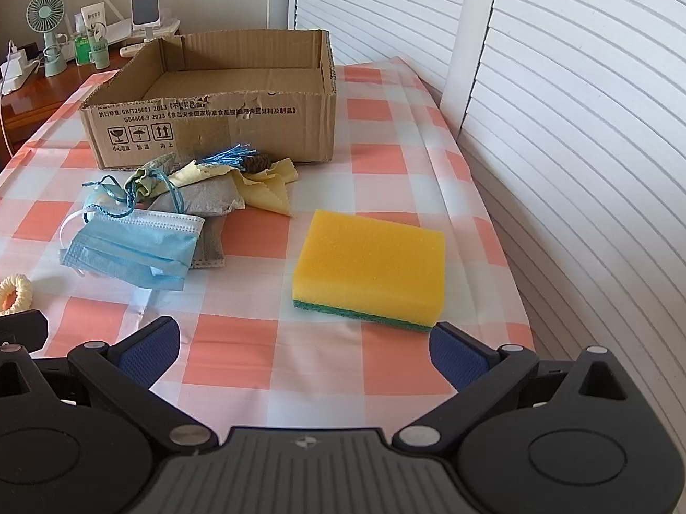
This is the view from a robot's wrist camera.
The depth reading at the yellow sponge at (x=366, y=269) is 0.248 metres.
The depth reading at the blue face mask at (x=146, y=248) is 0.252 metres.
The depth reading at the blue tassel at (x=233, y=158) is 0.330 metres.
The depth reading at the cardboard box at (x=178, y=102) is 0.324 metres.
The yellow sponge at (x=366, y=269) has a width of 0.097 metres.
